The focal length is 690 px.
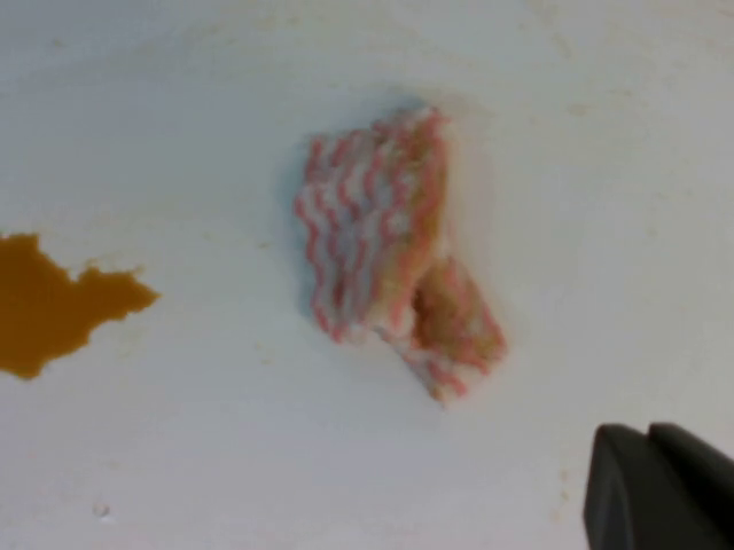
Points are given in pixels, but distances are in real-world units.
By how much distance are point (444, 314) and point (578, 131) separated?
0.103 m

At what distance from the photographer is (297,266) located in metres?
0.333

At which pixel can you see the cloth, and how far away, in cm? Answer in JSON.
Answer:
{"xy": [390, 245], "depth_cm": 30.2}

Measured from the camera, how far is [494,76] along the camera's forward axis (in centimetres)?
32.5

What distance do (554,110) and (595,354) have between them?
0.111 metres

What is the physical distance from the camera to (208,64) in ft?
1.173

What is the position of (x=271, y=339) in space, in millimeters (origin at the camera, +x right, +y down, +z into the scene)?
(-42, 27, 332)

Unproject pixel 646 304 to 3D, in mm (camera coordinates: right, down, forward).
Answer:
(123, 9, 298)

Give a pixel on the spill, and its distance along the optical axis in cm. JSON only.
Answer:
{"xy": [52, 303], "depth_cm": 36.1}

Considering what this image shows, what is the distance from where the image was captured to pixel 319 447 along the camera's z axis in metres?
0.321

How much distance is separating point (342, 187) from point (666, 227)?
143 millimetres

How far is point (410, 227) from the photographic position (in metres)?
0.307

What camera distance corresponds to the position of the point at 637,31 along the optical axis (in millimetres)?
313

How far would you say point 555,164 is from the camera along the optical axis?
313 mm

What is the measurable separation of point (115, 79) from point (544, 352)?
258mm

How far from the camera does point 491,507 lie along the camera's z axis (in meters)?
0.303
